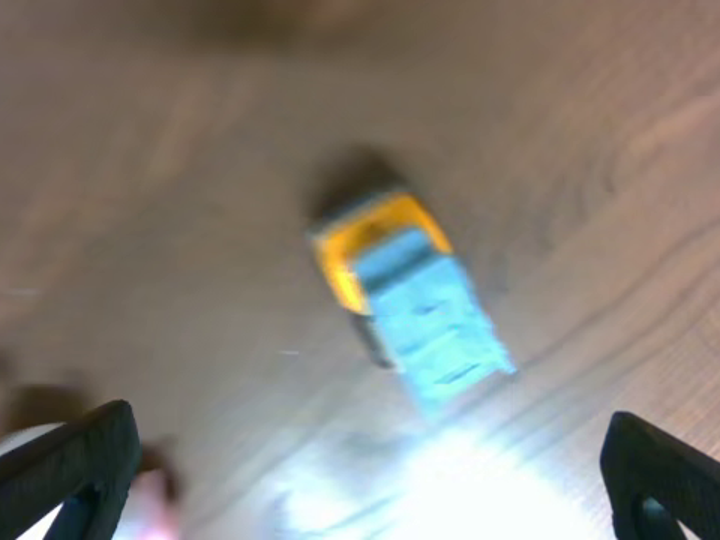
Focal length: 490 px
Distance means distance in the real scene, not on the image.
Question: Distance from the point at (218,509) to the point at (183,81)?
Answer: 24.7 centimeters

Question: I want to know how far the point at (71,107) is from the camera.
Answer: 26.2 centimeters

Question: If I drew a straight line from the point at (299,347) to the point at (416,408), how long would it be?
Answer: 7.9 centimeters

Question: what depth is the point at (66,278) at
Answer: 27.2 centimeters

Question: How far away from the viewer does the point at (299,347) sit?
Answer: 28.4 centimeters

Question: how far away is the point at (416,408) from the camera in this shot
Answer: 29.2 centimeters

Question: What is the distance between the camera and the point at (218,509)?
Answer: 29.1 centimeters

